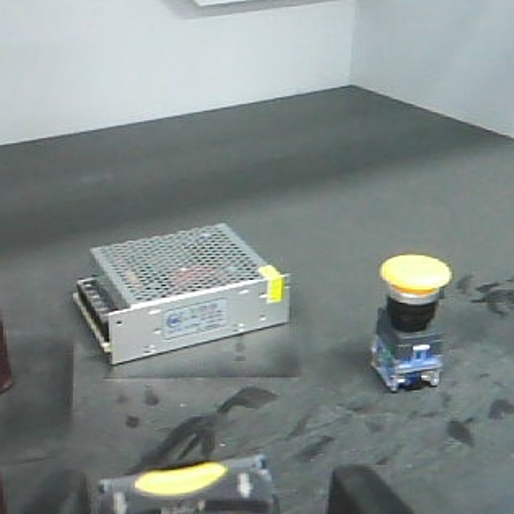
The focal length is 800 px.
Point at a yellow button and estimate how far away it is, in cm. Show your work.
Position in the image: (418, 275)
Opposite edges: (381, 274), (451, 274)
Size in the image = 451 - 381 = 70 px
Physical size ≈ 4.0 cm
Depth = focal length × physical size / size in the image = 800 × 4.0 / 70 = 45.7 cm
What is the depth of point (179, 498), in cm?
11.7
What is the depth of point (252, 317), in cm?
55.3
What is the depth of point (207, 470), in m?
0.12
